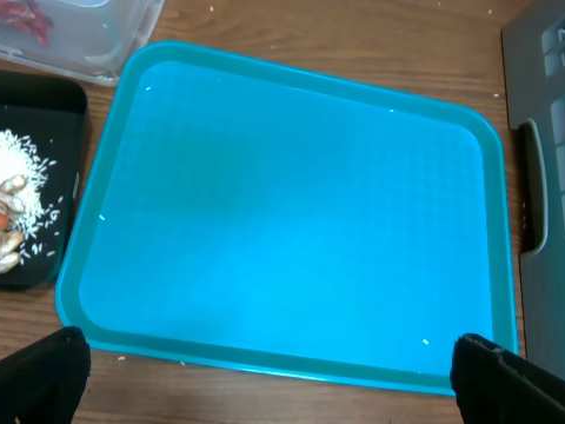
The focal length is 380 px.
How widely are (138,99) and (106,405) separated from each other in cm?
27.7

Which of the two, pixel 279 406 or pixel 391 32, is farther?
pixel 391 32

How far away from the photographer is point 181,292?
0.33 metres

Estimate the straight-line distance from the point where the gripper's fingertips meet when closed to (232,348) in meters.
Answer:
0.25

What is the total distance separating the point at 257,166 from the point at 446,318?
0.23 meters

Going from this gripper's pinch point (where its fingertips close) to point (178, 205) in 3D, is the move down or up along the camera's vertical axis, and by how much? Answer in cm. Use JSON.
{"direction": "up", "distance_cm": 4.0}

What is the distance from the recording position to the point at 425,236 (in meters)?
0.39

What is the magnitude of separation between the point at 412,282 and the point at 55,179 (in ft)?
1.14

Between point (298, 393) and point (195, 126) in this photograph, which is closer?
point (298, 393)

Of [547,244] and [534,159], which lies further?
[534,159]

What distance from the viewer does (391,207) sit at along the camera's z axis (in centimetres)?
39.5

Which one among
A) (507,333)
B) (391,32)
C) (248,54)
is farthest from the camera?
(391,32)

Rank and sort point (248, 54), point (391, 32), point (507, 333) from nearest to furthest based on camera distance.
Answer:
point (507, 333), point (248, 54), point (391, 32)

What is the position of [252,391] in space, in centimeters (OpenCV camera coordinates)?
(-2.5, 15.1, 32.0)

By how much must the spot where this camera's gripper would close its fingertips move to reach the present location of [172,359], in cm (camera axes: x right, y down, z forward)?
(-8.4, 8.3, 20.5)

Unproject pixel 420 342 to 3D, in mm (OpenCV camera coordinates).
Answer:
(129, 121, 359)

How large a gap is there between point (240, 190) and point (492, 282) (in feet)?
0.89

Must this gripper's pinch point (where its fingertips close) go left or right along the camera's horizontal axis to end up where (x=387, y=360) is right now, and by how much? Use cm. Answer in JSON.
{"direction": "right", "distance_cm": 9.9}

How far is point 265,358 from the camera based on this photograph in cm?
32.2

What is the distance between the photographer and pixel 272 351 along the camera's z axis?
0.33 m

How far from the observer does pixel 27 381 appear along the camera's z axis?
7.1 cm

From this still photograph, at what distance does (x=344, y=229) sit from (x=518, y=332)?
20.3 cm

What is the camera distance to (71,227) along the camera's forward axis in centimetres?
32.6

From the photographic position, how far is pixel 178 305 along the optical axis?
326 millimetres

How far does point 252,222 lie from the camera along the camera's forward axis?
0.36 metres

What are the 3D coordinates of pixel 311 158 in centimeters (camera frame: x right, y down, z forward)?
(2.9, -5.5, 39.5)

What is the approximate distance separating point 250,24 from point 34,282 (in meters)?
0.34
